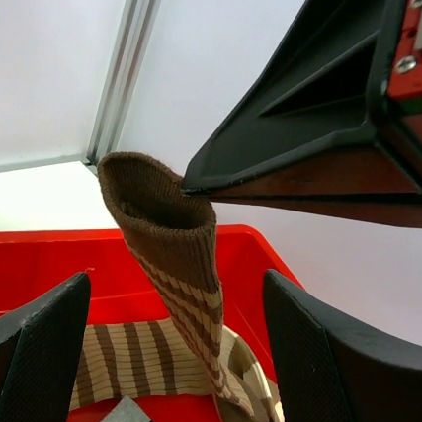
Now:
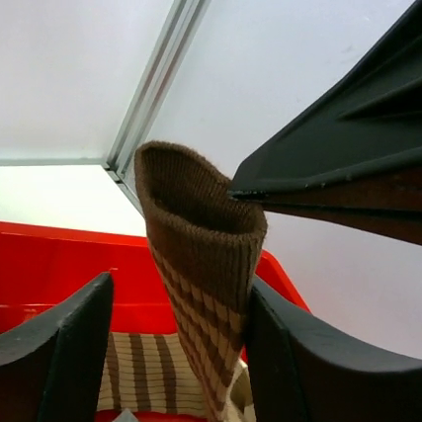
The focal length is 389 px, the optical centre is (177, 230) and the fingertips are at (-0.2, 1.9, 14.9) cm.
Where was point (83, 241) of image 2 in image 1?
[69, 241]
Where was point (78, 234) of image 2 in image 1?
[63, 234]
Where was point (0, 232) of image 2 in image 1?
out of view
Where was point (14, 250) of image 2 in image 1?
out of view
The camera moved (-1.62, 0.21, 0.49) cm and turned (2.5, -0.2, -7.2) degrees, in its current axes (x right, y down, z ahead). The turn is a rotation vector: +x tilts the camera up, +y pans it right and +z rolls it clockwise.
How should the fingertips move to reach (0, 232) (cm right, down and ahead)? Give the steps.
Same point in image 1: out of view, so can't triangulate
Depth ~ 26.9 cm
Right of the camera = (x - centre x) * depth / focal length = (0 - 177) * 26.9 / 389 = -12.2 cm
Down from the camera = (y - centre y) * depth / focal length = (232 - 230) * 26.9 / 389 = 0.1 cm
Offset = (right, down, depth) - fingertips = (-12.2, 0.1, 26.9) - (-0.2, 1.9, 14.9) = (-12.0, -1.8, 12.0) cm
Would the fingertips close on that exact spot? no
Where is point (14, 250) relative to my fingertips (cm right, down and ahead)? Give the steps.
Same point in image 1: out of view, so can't triangulate
Depth ~ 28.4 cm
Right of the camera = (x - centre x) * depth / focal length = (14 - 177) * 28.4 / 389 = -11.9 cm
Down from the camera = (y - centre y) * depth / focal length = (250 - 230) * 28.4 / 389 = 1.5 cm
Offset = (right, down, depth) - fingertips = (-11.9, 1.5, 28.4) - (-0.2, 1.9, 14.9) = (-11.7, -0.4, 13.5) cm
Would the fingertips close on that exact spot? no
